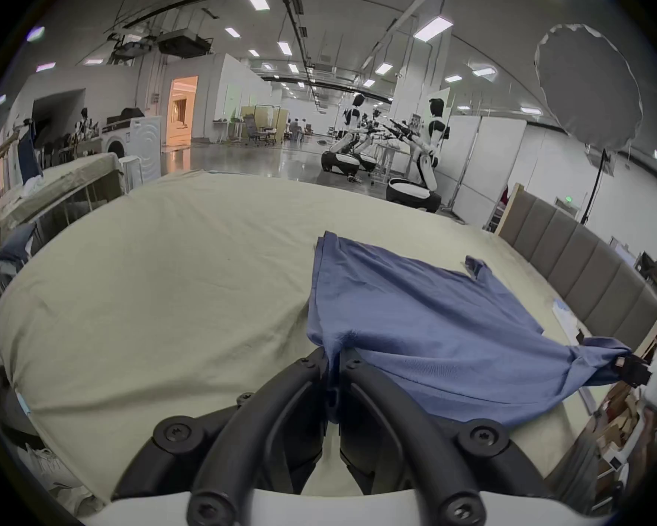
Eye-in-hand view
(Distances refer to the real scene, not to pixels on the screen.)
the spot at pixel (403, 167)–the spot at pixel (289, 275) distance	216.0 inches.
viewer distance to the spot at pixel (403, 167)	191.2 inches.
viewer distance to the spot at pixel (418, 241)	25.9 inches.
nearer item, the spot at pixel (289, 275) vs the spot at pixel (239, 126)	The spot at pixel (289, 275).
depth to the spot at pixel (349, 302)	13.6 inches.
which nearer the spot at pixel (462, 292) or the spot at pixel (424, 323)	The spot at pixel (424, 323).
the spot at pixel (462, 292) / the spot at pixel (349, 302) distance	11.7 inches.
